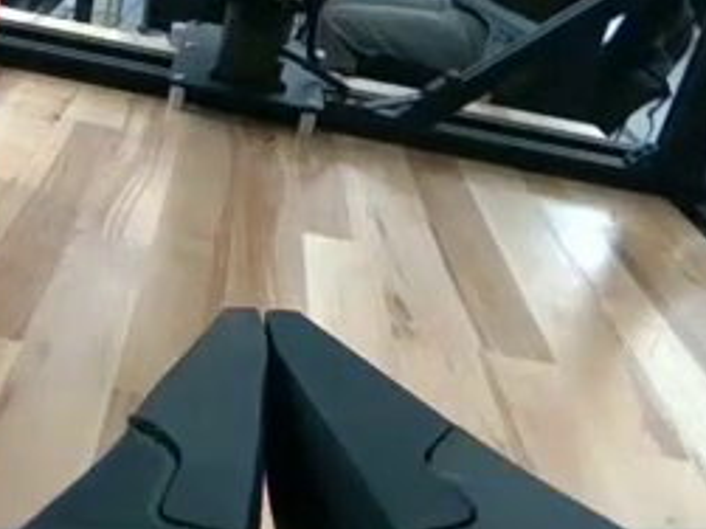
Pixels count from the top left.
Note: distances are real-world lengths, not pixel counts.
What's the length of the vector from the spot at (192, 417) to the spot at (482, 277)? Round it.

52 cm

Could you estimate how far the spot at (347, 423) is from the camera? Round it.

8 cm

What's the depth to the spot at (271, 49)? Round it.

74 cm

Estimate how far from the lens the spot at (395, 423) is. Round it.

8 cm

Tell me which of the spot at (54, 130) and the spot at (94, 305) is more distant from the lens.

the spot at (54, 130)

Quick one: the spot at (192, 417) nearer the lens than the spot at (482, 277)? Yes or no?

yes

